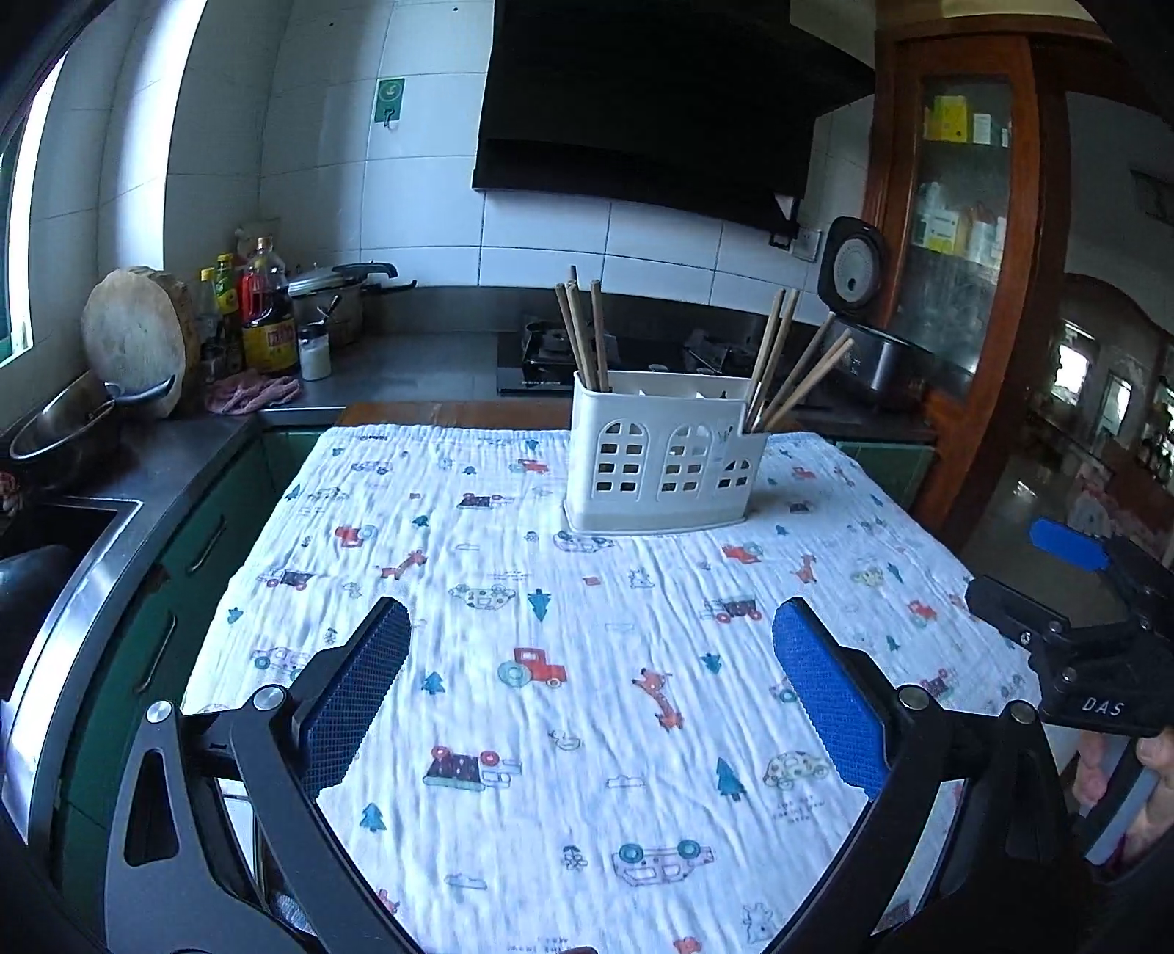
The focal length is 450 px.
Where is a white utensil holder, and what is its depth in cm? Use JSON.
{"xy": [662, 455], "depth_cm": 39.9}
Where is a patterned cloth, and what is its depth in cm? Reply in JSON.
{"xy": [593, 753], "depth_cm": 23.8}
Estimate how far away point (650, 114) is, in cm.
84.3
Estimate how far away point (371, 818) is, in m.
0.17
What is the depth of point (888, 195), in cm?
101.7
